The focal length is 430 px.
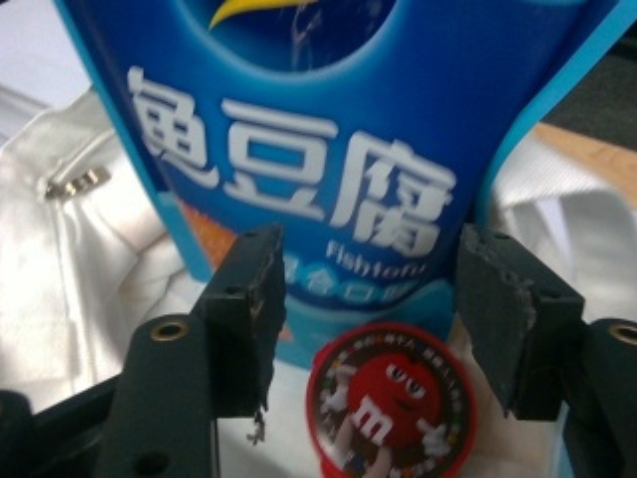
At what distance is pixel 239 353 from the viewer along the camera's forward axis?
3.00 inches

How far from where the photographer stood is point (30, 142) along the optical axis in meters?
0.238

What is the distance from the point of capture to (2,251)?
204 millimetres

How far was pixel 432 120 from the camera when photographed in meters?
0.111

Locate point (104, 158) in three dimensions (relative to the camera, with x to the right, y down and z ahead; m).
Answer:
(-0.129, -0.049, 0.263)

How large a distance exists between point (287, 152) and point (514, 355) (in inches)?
3.55

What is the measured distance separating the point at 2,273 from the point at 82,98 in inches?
3.84

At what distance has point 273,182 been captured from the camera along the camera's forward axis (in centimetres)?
14.6

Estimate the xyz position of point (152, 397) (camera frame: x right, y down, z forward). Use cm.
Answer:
(-2.1, 2.0, 5.6)

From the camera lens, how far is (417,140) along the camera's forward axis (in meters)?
0.116

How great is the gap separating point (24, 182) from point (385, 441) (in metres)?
0.227

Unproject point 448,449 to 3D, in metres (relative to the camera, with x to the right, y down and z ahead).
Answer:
(0.046, 0.074, 0.151)

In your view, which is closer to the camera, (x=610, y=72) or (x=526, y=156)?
(x=526, y=156)

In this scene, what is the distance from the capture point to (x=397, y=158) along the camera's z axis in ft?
0.399

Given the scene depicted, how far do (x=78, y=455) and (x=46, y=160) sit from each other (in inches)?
9.05

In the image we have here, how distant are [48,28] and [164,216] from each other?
16.85 inches

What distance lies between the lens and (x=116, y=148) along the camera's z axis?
0.864 ft

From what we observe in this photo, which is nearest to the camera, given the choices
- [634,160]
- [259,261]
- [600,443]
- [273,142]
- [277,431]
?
[600,443]

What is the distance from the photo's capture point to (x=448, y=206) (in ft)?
0.400

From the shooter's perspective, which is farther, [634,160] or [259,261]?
[634,160]

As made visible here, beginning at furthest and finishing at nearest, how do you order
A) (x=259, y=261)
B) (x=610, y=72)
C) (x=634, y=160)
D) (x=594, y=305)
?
(x=610, y=72)
(x=634, y=160)
(x=594, y=305)
(x=259, y=261)

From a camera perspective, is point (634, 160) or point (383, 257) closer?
point (383, 257)

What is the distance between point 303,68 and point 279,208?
49 millimetres
